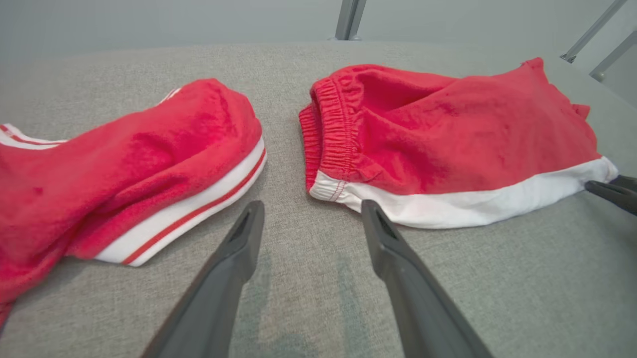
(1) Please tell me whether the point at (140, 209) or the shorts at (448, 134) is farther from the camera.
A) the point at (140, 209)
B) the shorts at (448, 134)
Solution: B) the shorts at (448, 134)
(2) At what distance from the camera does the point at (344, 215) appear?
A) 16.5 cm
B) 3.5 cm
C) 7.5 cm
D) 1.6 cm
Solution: A) 16.5 cm
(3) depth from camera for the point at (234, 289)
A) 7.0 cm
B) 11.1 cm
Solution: A) 7.0 cm
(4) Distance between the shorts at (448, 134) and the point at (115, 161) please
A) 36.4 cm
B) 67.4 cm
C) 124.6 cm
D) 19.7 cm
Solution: D) 19.7 cm
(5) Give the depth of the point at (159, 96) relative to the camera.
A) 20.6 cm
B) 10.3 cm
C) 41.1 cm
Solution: A) 20.6 cm
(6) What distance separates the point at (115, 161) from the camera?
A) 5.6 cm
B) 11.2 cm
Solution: B) 11.2 cm
